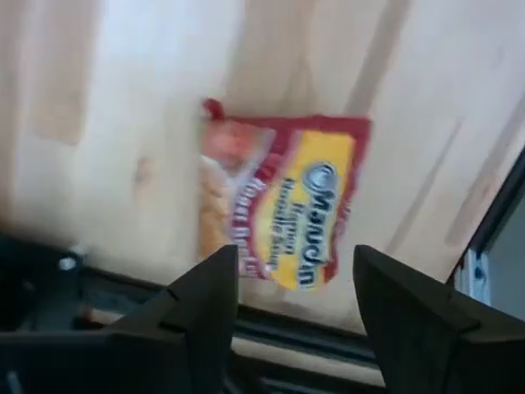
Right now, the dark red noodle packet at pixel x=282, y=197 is 12.5 cm from the gripper tips.
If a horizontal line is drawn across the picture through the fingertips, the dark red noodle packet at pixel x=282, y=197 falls above it.
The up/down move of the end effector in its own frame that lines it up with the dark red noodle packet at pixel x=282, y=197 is 2.2 cm down.
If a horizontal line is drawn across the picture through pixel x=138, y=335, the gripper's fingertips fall above it.
